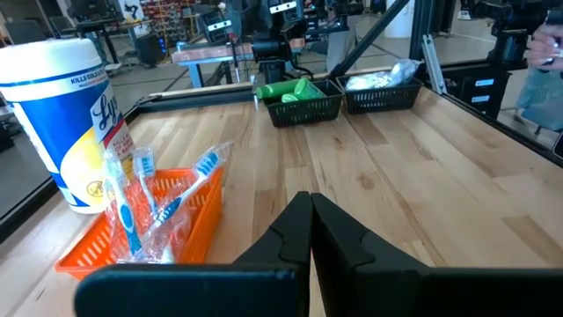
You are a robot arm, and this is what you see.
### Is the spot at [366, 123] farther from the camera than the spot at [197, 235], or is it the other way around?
The spot at [366, 123].

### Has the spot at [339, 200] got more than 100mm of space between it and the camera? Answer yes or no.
Yes.

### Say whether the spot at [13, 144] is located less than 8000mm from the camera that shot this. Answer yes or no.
Yes.

